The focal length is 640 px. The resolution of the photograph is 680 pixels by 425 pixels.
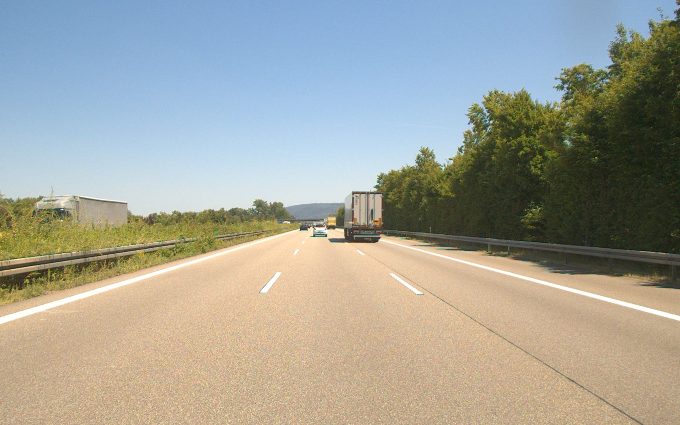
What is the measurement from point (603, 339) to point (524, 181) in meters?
30.8

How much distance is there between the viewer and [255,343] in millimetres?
8069

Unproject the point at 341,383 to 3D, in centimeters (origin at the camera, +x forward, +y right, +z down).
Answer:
(612, 2, 156)

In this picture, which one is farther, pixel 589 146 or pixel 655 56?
pixel 589 146

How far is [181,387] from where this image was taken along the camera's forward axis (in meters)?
5.88

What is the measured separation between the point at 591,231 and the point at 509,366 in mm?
24649

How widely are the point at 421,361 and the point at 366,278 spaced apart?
1076 cm

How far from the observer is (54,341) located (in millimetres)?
8105

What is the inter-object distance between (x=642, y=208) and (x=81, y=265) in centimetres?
2037

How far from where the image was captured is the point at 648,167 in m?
24.3

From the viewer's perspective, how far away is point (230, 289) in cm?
1465

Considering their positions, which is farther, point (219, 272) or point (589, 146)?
point (589, 146)

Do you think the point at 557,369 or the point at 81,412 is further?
the point at 557,369

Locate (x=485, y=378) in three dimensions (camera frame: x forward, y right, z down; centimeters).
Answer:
(638, 146, 158)

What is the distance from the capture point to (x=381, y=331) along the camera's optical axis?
910 cm

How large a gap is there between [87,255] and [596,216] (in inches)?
858

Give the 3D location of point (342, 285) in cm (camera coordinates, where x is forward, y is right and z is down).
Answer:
(1571, 6, 173)

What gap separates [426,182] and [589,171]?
131 feet

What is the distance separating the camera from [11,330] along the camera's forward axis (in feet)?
28.9

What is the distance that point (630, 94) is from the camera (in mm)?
23559

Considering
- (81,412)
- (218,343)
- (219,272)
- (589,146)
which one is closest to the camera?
(81,412)

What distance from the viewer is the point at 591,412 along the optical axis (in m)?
5.26

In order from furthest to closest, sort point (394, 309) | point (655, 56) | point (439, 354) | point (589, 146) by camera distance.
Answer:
point (589, 146) > point (655, 56) > point (394, 309) > point (439, 354)
